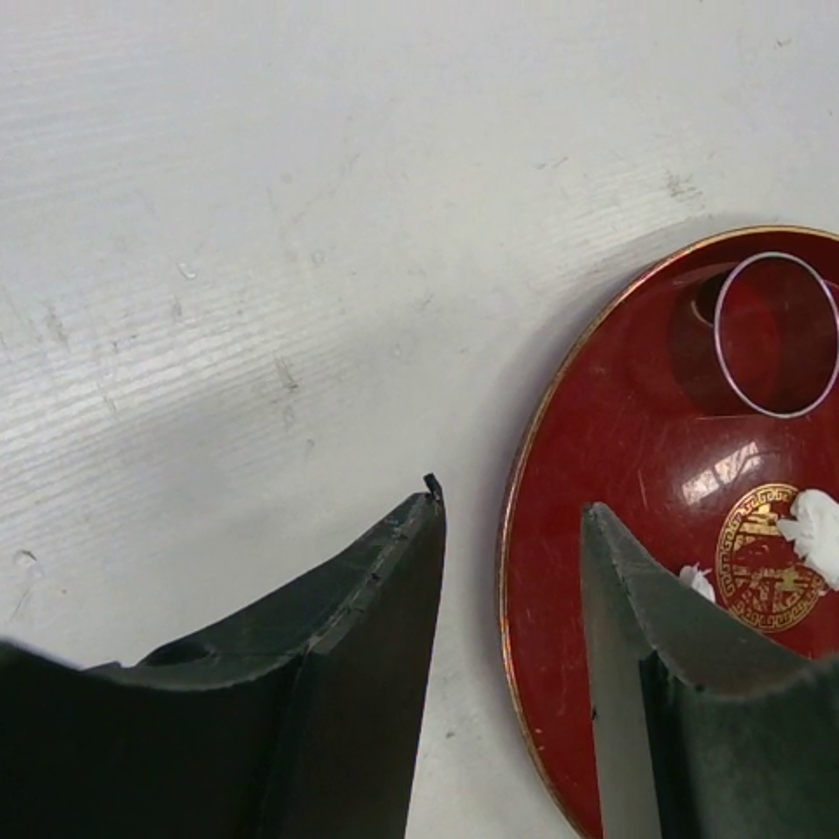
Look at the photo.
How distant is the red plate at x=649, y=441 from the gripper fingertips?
about 7.4 in
